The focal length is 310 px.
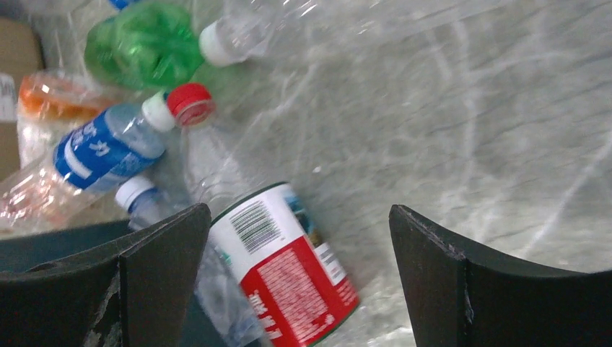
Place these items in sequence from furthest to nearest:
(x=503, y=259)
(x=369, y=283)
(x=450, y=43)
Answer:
1. (x=369, y=283)
2. (x=450, y=43)
3. (x=503, y=259)

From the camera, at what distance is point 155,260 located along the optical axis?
0.100 m

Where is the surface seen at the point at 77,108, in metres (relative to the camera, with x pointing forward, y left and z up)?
(0.295, 0.223, 0.060)

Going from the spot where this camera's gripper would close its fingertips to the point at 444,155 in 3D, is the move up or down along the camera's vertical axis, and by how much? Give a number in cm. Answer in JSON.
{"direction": "up", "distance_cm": 2.9}

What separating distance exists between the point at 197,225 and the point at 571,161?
7.18 inches

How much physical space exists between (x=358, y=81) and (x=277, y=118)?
0.068 meters

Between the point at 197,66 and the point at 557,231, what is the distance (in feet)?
0.823

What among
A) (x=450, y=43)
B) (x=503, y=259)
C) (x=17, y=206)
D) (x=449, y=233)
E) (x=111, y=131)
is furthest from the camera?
(x=17, y=206)

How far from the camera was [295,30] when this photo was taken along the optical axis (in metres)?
0.222

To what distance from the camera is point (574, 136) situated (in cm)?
15.3

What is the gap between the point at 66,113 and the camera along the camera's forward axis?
0.965ft

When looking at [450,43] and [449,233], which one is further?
[450,43]

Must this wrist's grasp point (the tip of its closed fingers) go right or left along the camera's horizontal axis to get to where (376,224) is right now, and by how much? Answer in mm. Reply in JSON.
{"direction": "right", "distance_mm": 49}

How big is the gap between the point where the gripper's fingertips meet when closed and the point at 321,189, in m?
0.077

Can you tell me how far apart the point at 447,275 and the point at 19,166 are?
0.465m

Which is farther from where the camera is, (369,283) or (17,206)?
(17,206)

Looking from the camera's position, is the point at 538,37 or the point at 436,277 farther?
the point at 538,37

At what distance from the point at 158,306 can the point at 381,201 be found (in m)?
0.142

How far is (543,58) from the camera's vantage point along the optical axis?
0.155m

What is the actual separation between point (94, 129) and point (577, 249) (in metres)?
0.337

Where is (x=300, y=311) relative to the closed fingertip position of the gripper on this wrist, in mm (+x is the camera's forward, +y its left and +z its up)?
(36, 1, -64)

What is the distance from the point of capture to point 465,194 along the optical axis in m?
0.179

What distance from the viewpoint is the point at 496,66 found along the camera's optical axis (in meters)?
0.166

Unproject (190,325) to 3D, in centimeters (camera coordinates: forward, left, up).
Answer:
(24.6, 9.6, -12.1)

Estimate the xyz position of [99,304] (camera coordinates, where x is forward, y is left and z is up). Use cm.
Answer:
(7.3, 5.0, -3.1)

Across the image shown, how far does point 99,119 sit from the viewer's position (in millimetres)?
259

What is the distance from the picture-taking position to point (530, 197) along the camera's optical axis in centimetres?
16.4
